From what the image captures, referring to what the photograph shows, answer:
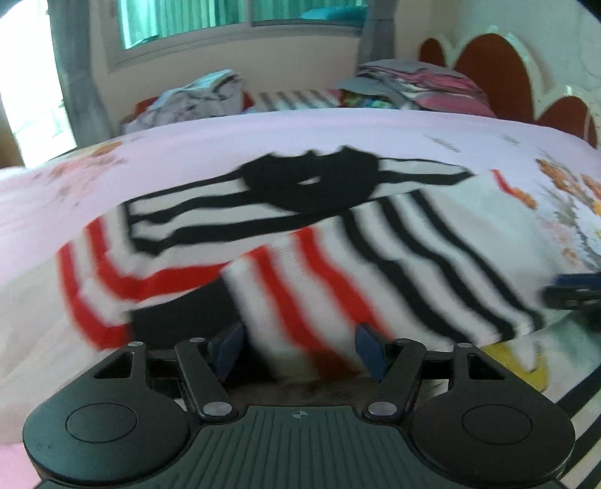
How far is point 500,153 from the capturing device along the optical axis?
35.6 centimetres

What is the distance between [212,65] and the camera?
1.298 metres

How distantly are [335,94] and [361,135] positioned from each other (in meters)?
1.365

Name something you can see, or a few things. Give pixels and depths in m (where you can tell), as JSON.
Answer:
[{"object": "red scalloped headboard", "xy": [507, 71]}, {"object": "small striped garment", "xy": [301, 240], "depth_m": 0.190}]

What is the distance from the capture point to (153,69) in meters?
1.199

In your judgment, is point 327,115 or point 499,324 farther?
point 327,115

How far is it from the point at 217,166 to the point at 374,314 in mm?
228

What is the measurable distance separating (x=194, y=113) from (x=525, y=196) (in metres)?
1.183

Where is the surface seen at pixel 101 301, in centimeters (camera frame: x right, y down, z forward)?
(-14.3, 2.9, 16.3)

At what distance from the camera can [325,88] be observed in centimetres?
156.8

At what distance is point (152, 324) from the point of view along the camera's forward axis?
0.498 feet

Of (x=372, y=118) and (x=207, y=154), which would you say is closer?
(x=207, y=154)

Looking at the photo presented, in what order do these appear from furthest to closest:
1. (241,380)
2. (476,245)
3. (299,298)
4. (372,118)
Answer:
1. (372,118)
2. (476,245)
3. (299,298)
4. (241,380)

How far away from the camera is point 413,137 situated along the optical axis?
1.172ft

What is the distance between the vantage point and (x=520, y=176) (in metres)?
0.313

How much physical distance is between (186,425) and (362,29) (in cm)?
204.4

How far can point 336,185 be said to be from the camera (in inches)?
10.11

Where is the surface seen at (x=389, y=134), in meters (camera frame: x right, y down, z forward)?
(0.126, -0.180, 0.357)
